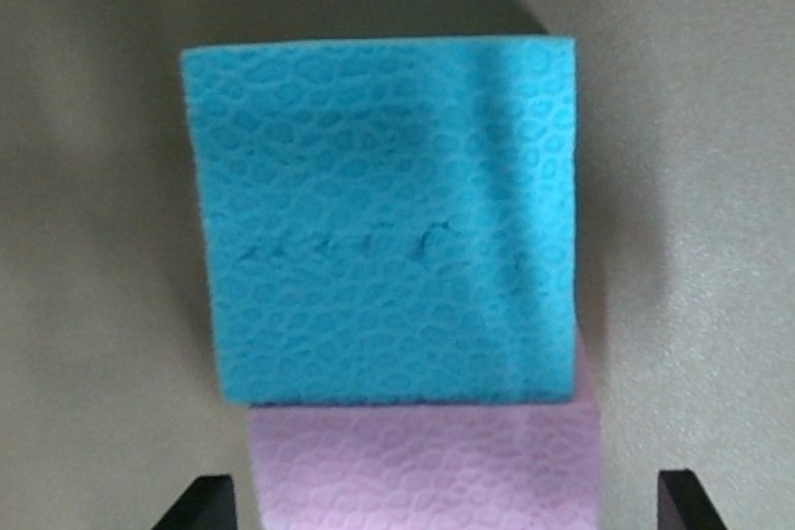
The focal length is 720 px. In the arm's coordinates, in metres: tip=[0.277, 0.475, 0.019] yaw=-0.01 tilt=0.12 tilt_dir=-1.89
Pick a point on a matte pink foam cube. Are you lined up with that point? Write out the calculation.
Matte pink foam cube: at (436, 523)
Where the gripper would land: (448, 480)
Gap right in the image ~ 0.001 m
Gap up in the image ~ 0.014 m (as if seen from straight overhead; perspective puts the point's pixel below the landing spot)
Image right, in the arm's axes = (cos(yaw), sin(yaw)) = (cos(-0.01), sin(-0.01)) = (1.000, -0.010)
Image up, in the arm's axes = (-sin(yaw), cos(yaw)) = (0.010, 1.000)
Move = gap right * image right + gap up * image up = 0.001 * (1.000, -0.010) + 0.014 * (0.010, 1.000) = (0.001, 0.014) m
Goal = tip + move = (0.277, 0.475) + (0.001, 0.014) = (0.278, 0.489) m
Distance to move = sqrt(0.001**2 + 0.014**2) = 0.014 m
Lined up (within 0.02 m)? 0.014 < 0.02, so yes
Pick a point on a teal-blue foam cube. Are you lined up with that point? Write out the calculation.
Teal-blue foam cube: at (386, 217)
Where the gripper would land: (448, 480)
Gap right in the image ~ -0.006 m
Gap up in the image ~ 0.070 m
Image right, in the arm's axes = (cos(yaw), sin(yaw)) = (cos(-0.01), sin(-0.01)) = (1.000, -0.010)
Image up, in the arm's axes = (-sin(yaw), cos(yaw)) = (0.010, 1.000)
Move = gap right * image right + gap up * image up = -0.006 * (1.000, -0.010) + 0.070 * (0.010, 1.000) = (-0.005, 0.070) m
Goal = tip + move = (0.277, 0.475) + (-0.005, 0.070) = (0.272, 0.545) m
Distance to move = sqrt((-0.005)**2 + 0.070**2) = 0.070 m
Lined up (within 0.02 m)? 0.070 >= 0.02, so no
